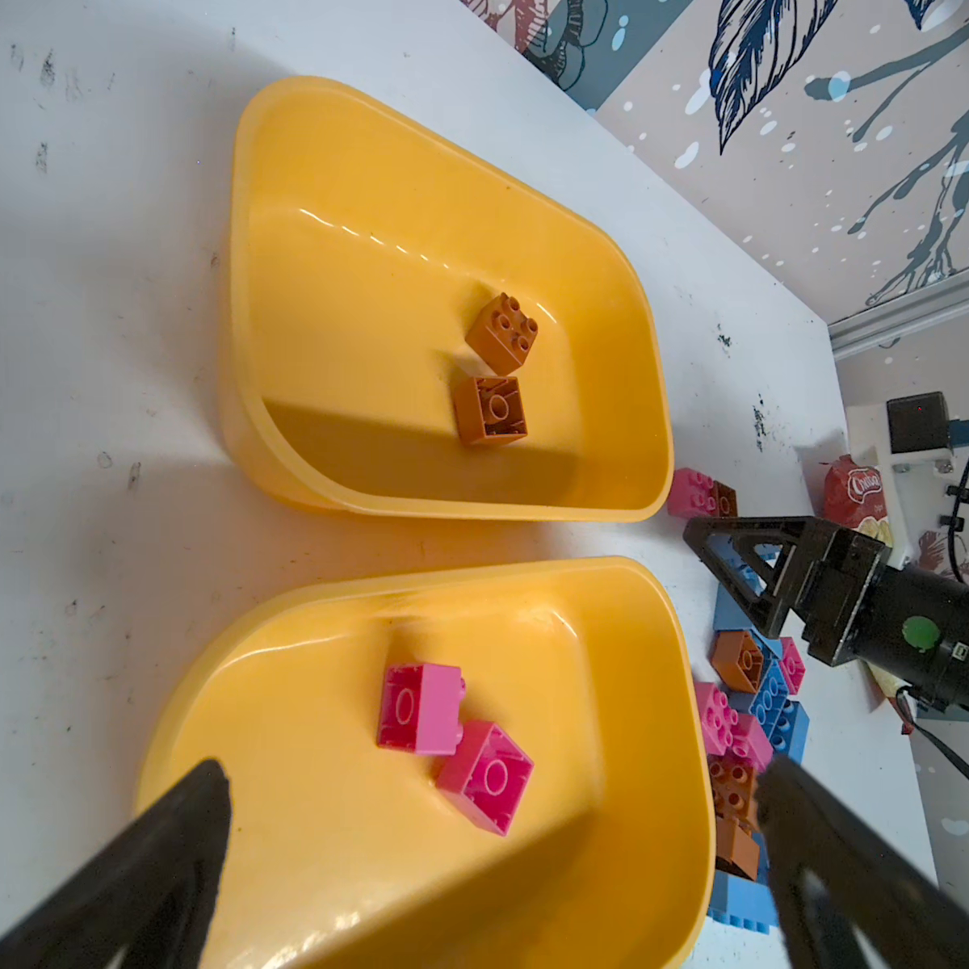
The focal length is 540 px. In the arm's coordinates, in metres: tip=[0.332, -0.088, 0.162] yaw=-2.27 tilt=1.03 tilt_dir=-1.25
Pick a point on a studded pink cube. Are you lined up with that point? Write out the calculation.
Studded pink cube: at (718, 718)
Where the gripper would land, going straight down: (234, 733)
Error right in the picture: about 0.304 m
Error up in the picture: about -0.004 m
Picture right, in the arm's axes = (cos(yaw), sin(yaw)) = (cos(-2.27), sin(-2.27)) = (-0.644, -0.765)
Picture up, in the arm's axes = (-sin(yaw), cos(yaw)) = (0.765, -0.644)
Move = error right * picture right + error up * picture up = 0.304 * (-0.644, -0.765) + (-0.004) * (0.765, -0.644) = (-0.199, -0.230) m
New position = tip + move = (0.332, -0.088) + (-0.199, -0.230) = (0.133, -0.318) m
Length of the move = sqrt((-0.199)^2 + (-0.230)^2) = 0.304 m
Lined up (within 0.02 m)? 0.304 >= 0.02, so no
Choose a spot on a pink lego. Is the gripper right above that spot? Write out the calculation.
Pink lego: at (481, 778)
Where the gripper would land, going straight down: (234, 733)
Error right in the picture: about 0.099 m
Error up in the picture: about -0.020 m
Picture right, in the arm's axes = (cos(yaw), sin(yaw)) = (cos(-2.27), sin(-2.27)) = (-0.644, -0.765)
Picture up, in the arm's axes = (-sin(yaw), cos(yaw)) = (0.765, -0.644)
Move = error right * picture right + error up * picture up = 0.099 * (-0.644, -0.765) + (-0.020) * (0.765, -0.644) = (-0.079, -0.063) m
New position = tip + move = (0.332, -0.088) + (-0.079, -0.063) = (0.253, -0.151) m
Length of the move = sqrt((-0.079)^2 + (-0.063)^2) = 0.101 m
Lined up (within 0.02 m)? 0.101 >= 0.02, so no
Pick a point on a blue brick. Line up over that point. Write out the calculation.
Blue brick: at (740, 899)
Where the gripper would land, going straight down: (234, 733)
Error right in the picture: about 0.293 m
Error up in the picture: about -0.098 m
Picture right, in the arm's axes = (cos(yaw), sin(yaw)) = (cos(-2.27), sin(-2.27)) = (-0.644, -0.765)
Picture up, in the arm's axes = (-sin(yaw), cos(yaw)) = (0.765, -0.644)
Move = error right * picture right + error up * picture up = 0.293 * (-0.644, -0.765) + (-0.098) * (0.765, -0.644) = (-0.264, -0.161) m
New position = tip + move = (0.332, -0.088) + (-0.264, -0.161) = (0.068, -0.249) m
Length of the move = sqrt((-0.264)^2 + (-0.161)^2) = 0.309 m
Lined up already (within 0.02 m)? 0.309 >= 0.02, so no
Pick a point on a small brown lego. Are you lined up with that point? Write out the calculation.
Small brown lego: at (503, 334)
Where the gripper would land, going straight down: (234, 733)
Error right in the picture: about 0.110 m
Error up in the picture: about 0.191 m
Picture right, in the arm's axes = (cos(yaw), sin(yaw)) = (cos(-2.27), sin(-2.27)) = (-0.644, -0.765)
Picture up, in the arm's axes = (-sin(yaw), cos(yaw)) = (0.765, -0.644)
Move = error right * picture right + error up * picture up = 0.110 * (-0.644, -0.765) + 0.191 * (0.765, -0.644) = (0.075, -0.207) m
New position = tip + move = (0.332, -0.088) + (0.075, -0.207) = (0.407, -0.295) m
Length of the move = sqrt(0.075^2 + (-0.207)^2) = 0.220 m
Lined up (within 0.02 m)? 0.220 >= 0.02, so no
